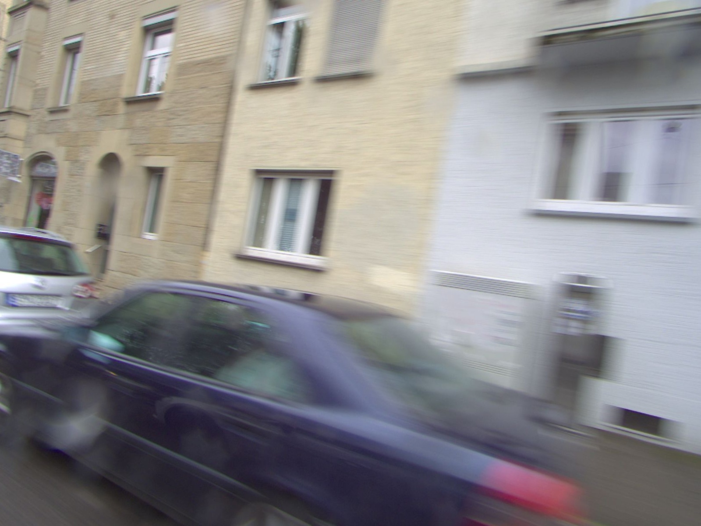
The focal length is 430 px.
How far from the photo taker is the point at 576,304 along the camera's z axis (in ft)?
16.8

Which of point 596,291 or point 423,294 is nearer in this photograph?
point 596,291

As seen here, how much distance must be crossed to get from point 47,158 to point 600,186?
1406cm

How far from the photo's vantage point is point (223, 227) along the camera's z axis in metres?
8.44

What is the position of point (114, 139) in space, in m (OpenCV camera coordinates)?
(-5.84, -2.93, 10.53)

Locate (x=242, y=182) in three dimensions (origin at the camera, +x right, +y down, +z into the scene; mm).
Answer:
(-2107, -1507, 8394)

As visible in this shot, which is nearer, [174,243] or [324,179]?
[324,179]

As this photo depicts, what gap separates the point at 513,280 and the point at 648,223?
160 centimetres

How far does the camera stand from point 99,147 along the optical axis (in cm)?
1083

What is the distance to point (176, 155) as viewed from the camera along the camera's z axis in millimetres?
9348

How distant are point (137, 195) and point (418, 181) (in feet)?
22.4

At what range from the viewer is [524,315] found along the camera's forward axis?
17.1 feet

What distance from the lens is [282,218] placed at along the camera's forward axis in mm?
8073

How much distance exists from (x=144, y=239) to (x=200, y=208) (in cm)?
214

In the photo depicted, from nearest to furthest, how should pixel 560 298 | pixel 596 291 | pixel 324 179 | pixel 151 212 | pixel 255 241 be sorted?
pixel 596 291, pixel 560 298, pixel 324 179, pixel 255 241, pixel 151 212

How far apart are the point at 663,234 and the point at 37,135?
1518 cm

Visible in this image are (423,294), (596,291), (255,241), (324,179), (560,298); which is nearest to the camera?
(596,291)

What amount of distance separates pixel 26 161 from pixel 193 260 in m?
8.15

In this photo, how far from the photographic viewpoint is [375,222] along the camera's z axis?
6.88 meters

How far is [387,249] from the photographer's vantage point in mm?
6731

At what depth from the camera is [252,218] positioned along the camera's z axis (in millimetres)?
8356

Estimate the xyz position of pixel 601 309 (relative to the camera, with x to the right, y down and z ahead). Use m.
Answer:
(2.85, 0.51, 5.04)

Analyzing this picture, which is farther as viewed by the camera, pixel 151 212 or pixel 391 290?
pixel 151 212
